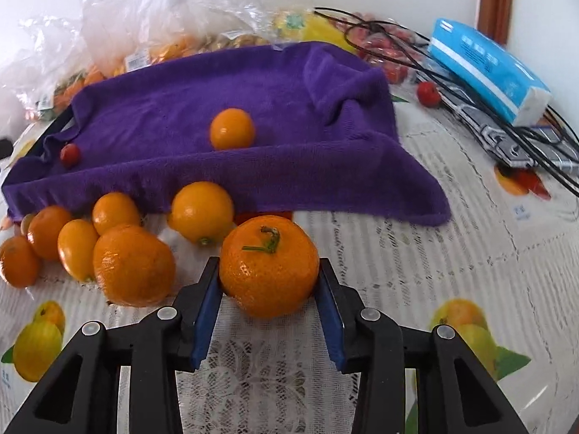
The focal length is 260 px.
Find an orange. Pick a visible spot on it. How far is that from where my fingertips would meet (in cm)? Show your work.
Where the fingertips would meet: pixel (270, 269), depth ≈ 12.9 cm
Orange: pixel (269, 262), depth ≈ 9.6 cm
Ahead = object depth - fingertip depth = 9.6 - 12.9 = -3.3 cm
Right of the fingertips ≈ -0.1 cm
Down from the fingertips ≈ -1.2 cm
Distance = √(ahead² + right² + down²) = √((-3.3)² + (-0.1)² + (-1.2)²) = 3.5 cm
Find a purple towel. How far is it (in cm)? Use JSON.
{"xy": [326, 150], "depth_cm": 12.9}
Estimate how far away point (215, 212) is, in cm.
13.0
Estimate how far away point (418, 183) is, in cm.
13.2
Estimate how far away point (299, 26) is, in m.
0.288
